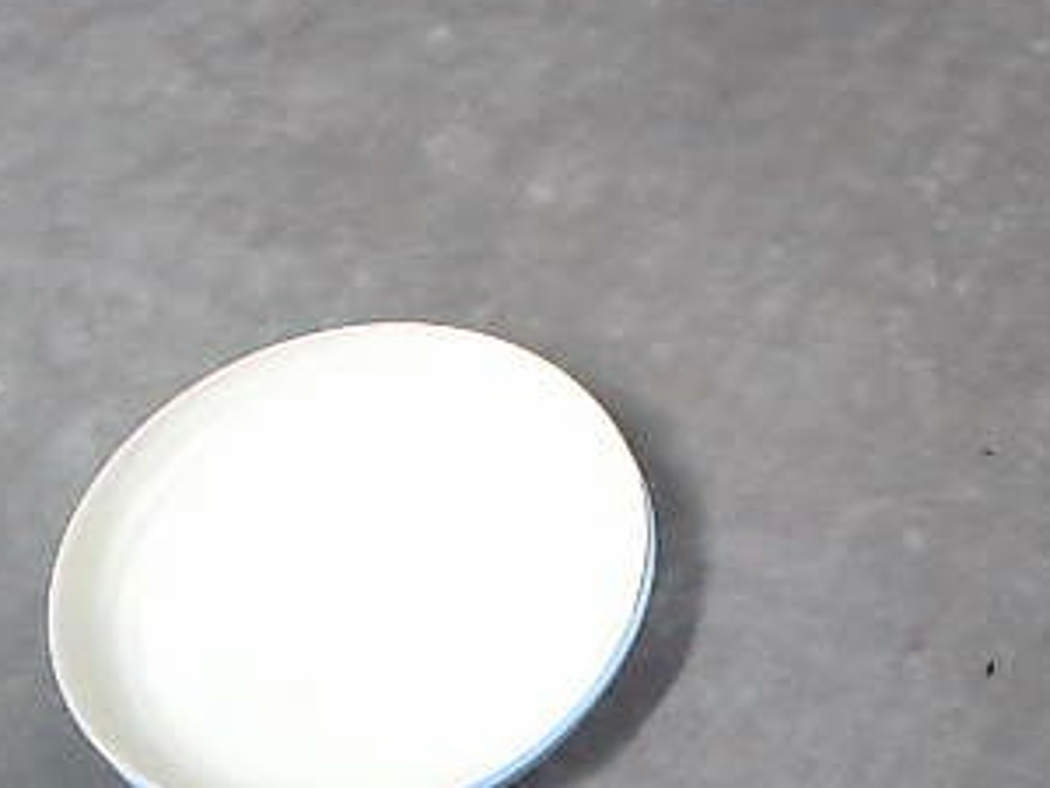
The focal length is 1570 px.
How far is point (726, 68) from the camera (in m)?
0.68
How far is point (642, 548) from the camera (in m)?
0.51
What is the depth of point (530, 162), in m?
0.67
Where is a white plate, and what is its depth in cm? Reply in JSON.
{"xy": [348, 586], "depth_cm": 54.1}
